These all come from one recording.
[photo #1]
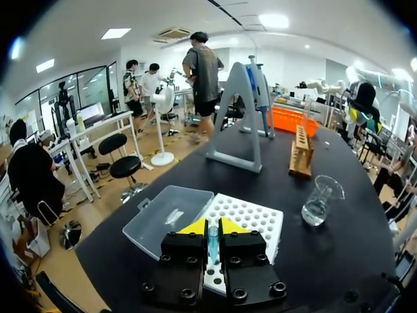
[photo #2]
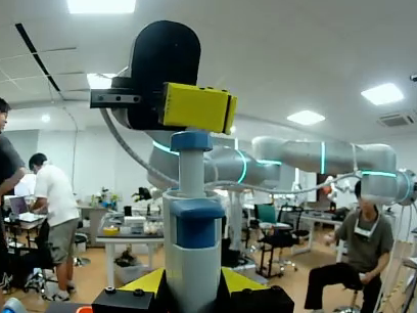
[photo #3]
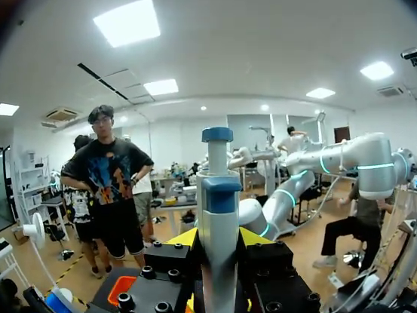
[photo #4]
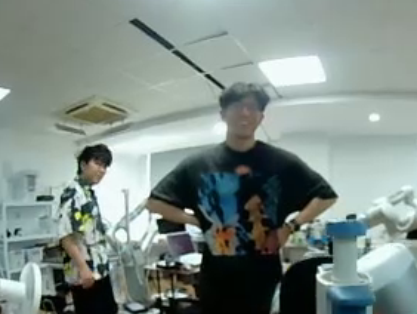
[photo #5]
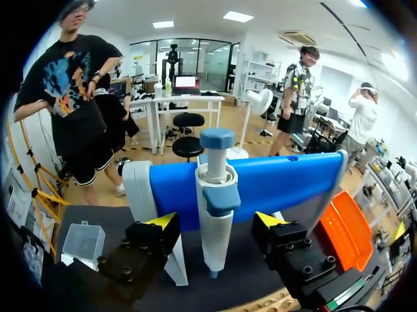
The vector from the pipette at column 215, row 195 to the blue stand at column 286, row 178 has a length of nine centimetres.
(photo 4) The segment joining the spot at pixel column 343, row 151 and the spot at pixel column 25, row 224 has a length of five hundred twenty-one centimetres.
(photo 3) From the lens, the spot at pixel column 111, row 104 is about three hundred ten centimetres away.
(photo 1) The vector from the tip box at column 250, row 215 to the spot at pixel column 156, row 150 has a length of two hundred twenty-eight centimetres.
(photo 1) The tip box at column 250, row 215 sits eighteen centimetres from the camera.
